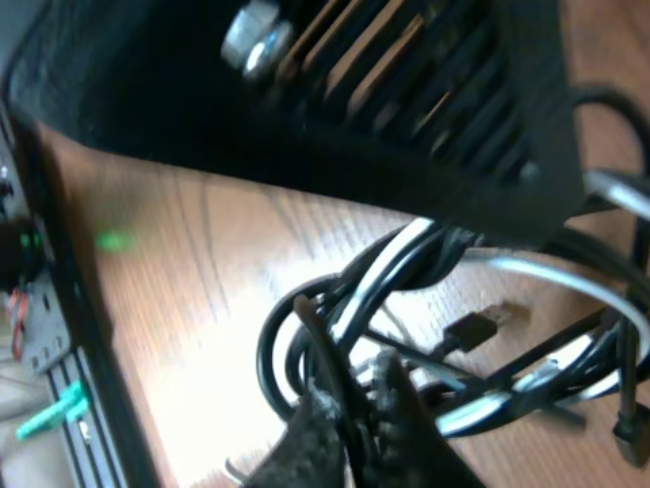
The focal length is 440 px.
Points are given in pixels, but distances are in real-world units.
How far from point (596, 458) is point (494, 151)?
0.200 m

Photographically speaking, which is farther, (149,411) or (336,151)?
(149,411)

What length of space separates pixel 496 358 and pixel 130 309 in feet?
0.913

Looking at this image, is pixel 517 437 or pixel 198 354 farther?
pixel 198 354

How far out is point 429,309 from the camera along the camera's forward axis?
0.773 ft

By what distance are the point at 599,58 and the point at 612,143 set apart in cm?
4.1

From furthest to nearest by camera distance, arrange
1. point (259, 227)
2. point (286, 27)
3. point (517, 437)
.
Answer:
point (259, 227) > point (517, 437) > point (286, 27)

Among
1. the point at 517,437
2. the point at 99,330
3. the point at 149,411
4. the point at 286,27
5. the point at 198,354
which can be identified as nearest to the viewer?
the point at 286,27

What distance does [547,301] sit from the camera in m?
0.206

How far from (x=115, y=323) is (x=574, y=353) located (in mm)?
341

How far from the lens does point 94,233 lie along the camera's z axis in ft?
1.260

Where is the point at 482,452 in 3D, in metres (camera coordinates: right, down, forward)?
(0.081, 0.106, 0.219)

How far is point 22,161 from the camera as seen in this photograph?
0.406m

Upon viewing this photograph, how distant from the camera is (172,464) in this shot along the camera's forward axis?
12.98 inches

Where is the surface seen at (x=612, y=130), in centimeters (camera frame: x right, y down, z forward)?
(13.4, -5.3, 19.5)

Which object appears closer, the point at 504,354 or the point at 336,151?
the point at 336,151

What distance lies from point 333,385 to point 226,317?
239mm

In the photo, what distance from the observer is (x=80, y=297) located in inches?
14.88

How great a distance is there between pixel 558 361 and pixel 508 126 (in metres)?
0.108

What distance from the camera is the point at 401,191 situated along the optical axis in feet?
0.201

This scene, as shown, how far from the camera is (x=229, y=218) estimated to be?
0.310m

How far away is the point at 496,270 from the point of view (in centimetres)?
21.9

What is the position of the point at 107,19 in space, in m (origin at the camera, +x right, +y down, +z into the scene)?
(-0.018, -0.019, 0.038)
